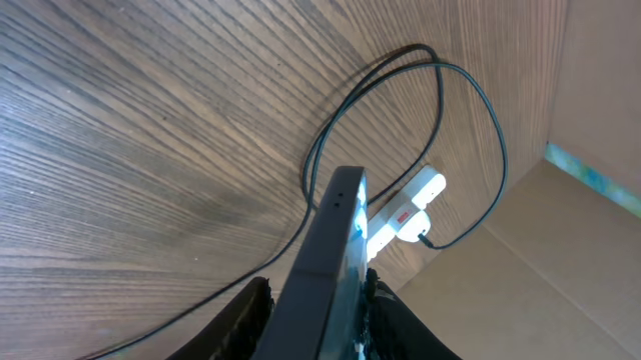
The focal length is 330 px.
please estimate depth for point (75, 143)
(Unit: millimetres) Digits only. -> 204
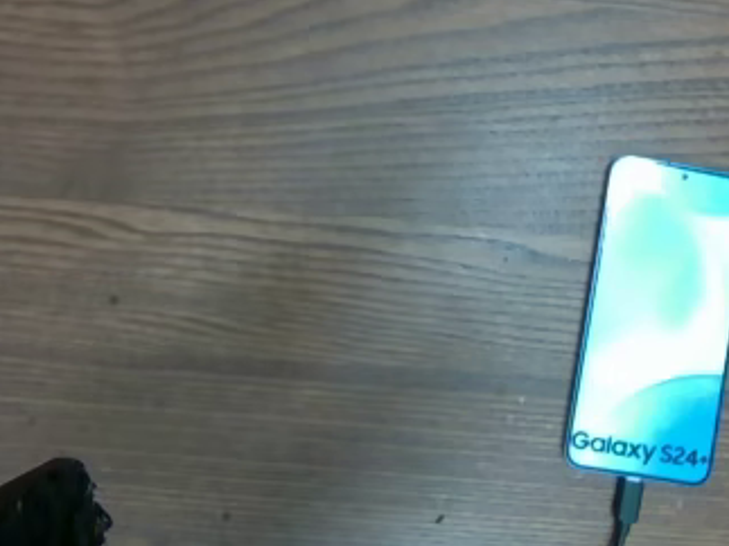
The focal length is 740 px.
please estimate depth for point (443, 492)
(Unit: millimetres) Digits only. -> 369
